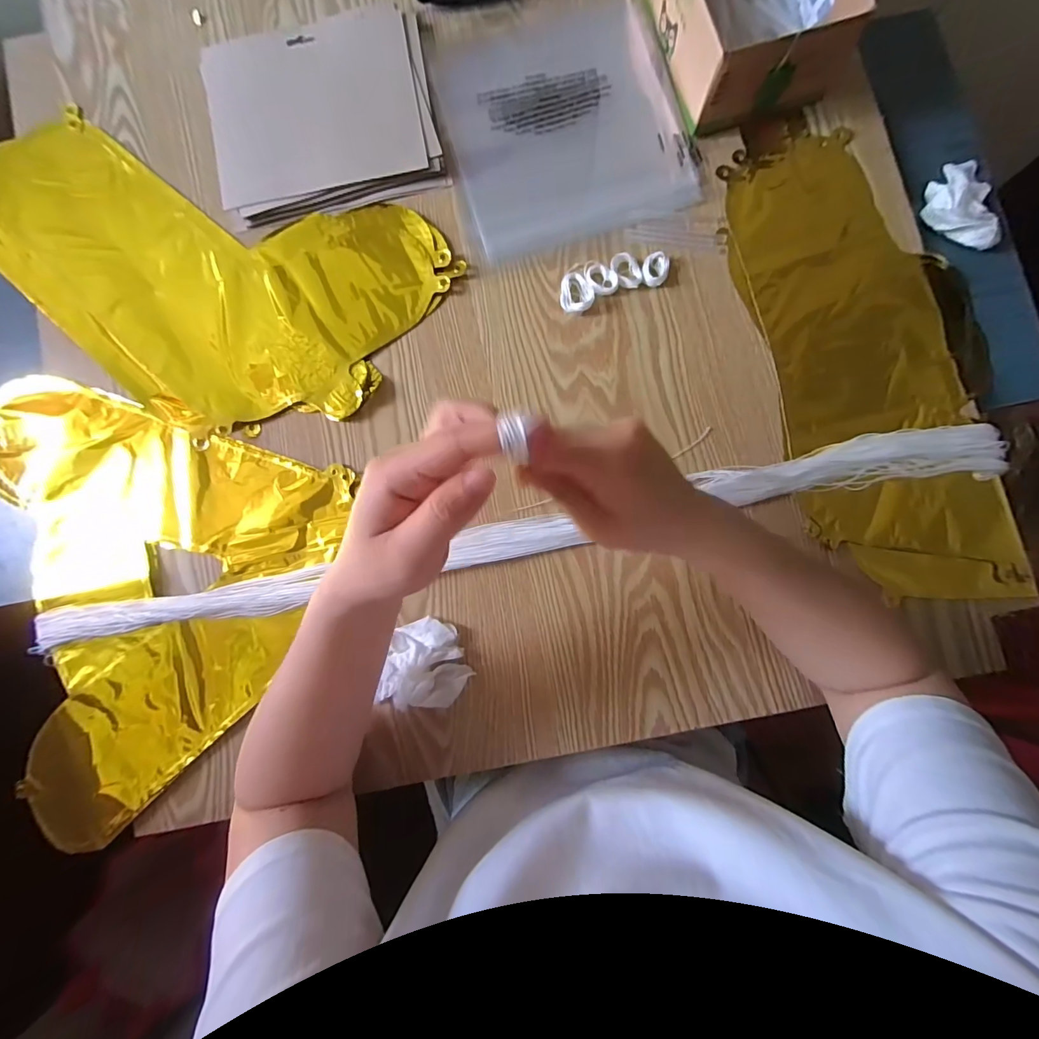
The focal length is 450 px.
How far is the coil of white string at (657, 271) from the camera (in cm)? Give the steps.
Edge pixels: (655, 251), (655, 288)
Physical span ~ 3.3 cm
Span in the image = 288 - 251 = 37 px
Depth = focal length * physical span / span in the image = 450 * 3.3 / 37 = 40.1 cm
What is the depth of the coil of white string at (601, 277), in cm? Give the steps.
Edge pixels: (584, 277), (618, 277)
Physical span ~ 2.9 cm
Span in the image = 618 - 584 = 34 px
Depth = focal length * physical span / span in the image = 450 * 2.9 / 34 = 38.4 cm
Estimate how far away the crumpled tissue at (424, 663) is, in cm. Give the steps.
Edge pixels: (381, 672), (473, 672)
Physical span ~ 7.5 cm
Span in the image = 473 - 381 = 92 px
Depth = focal length * physical span / span in the image = 450 * 7.5 / 92 = 36.7 cm
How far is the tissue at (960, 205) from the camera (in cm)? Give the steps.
Edge pixels: (971, 159), (971, 249)
Physical span ~ 8.0 cm
Span in the image = 249 - 159 = 90 px
Depth = focal length * physical span / span in the image = 450 * 8.0 / 90 = 40.0 cm
